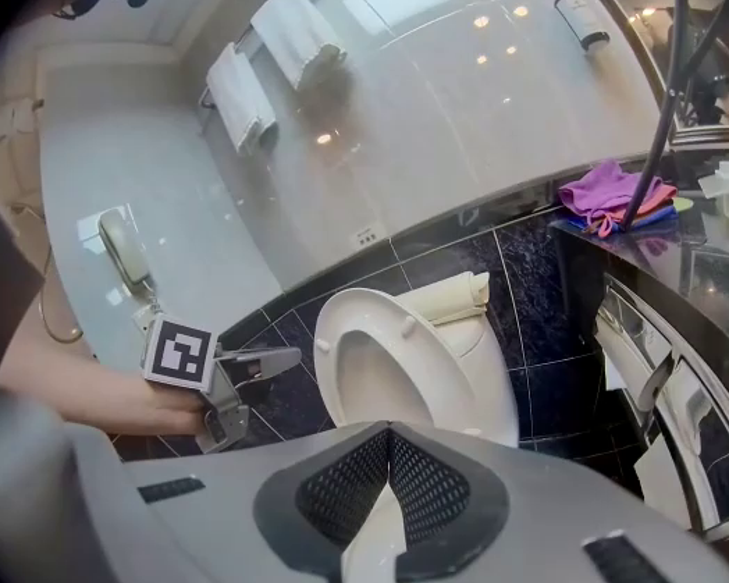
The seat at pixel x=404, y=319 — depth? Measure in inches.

13.3 in

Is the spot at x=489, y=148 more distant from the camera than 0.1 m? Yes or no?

Yes

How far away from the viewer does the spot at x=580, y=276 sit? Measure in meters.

0.263 m

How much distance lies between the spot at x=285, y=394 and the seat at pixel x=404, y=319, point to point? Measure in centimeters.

53.8 cm

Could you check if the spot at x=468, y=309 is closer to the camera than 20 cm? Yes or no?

No

